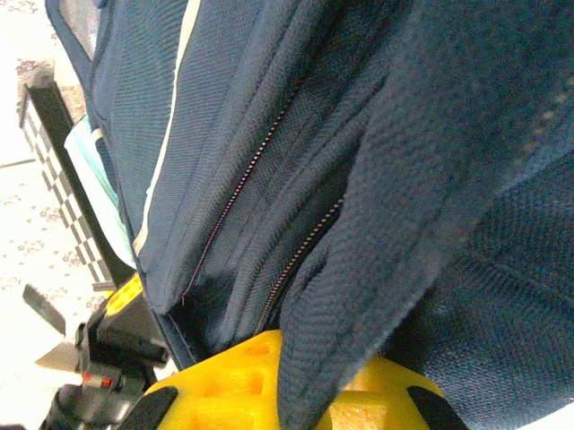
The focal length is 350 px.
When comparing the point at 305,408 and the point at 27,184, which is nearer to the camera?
the point at 305,408

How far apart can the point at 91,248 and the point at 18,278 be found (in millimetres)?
260

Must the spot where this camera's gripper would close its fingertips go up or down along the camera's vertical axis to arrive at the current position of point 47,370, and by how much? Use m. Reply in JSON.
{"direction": "down", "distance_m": 0.076}

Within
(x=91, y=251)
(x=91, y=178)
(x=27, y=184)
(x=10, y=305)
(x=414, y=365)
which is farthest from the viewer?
(x=27, y=184)

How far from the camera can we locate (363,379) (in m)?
0.068

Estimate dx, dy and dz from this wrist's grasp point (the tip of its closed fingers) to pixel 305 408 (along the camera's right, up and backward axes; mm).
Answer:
(2, 4, 37)

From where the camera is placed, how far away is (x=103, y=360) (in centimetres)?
25.3

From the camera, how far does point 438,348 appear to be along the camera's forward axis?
7.6cm

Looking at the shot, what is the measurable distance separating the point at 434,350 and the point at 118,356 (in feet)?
0.869

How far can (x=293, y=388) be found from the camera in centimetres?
6.3

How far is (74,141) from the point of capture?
44.7cm

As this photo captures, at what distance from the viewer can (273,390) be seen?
63 mm

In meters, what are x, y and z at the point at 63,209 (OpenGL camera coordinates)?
(-0.422, 0.012, -0.652)

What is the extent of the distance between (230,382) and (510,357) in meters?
0.058

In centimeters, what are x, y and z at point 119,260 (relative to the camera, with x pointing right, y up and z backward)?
(-28.1, -7.5, -58.1)

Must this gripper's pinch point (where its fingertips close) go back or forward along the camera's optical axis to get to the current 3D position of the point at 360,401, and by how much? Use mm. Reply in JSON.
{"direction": "back", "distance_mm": 34}

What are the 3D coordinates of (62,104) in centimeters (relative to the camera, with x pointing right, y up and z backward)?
(-37.0, 18.2, -56.7)

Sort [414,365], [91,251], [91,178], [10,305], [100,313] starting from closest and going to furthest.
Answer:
[414,365] → [10,305] → [100,313] → [91,178] → [91,251]

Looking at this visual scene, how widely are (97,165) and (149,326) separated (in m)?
0.247

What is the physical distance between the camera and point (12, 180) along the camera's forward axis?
773 mm

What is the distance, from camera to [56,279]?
758 millimetres

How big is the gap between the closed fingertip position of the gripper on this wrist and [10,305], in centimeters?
23.4

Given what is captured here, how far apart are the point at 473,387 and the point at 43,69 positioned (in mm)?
726

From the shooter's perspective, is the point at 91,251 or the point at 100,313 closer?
the point at 100,313

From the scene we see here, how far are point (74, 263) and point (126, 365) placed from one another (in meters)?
0.633

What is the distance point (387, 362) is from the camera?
0.072 m

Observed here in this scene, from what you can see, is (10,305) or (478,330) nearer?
(478,330)
